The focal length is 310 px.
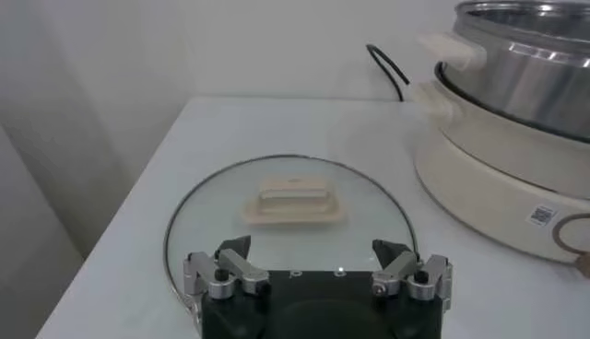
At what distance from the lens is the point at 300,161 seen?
449 millimetres

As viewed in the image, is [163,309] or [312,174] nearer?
[163,309]

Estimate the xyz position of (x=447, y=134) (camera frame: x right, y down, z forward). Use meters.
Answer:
(0.176, -0.046, 0.351)

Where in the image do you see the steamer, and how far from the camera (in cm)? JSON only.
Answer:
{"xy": [521, 55], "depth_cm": 26.1}

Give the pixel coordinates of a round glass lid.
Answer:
(290, 216)

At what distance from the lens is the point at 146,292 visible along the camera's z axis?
280 millimetres

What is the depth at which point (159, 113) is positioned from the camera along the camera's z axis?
63.9 cm

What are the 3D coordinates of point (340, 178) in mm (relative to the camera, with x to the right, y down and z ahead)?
(62, 5, 417)

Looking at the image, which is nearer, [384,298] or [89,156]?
[384,298]

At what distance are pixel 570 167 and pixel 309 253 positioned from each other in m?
0.25

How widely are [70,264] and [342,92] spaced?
0.72 m

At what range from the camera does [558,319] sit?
0.28m

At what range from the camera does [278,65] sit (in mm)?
593

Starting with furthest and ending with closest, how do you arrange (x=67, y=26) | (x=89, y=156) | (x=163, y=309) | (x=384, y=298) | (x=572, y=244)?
1. (x=89, y=156)
2. (x=67, y=26)
3. (x=572, y=244)
4. (x=163, y=309)
5. (x=384, y=298)

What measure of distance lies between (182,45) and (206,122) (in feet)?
0.51

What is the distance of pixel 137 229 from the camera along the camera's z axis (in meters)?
0.34

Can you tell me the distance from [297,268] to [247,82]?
1.404 feet

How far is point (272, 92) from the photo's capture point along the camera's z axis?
0.62 m

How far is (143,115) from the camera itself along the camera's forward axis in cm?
64.0
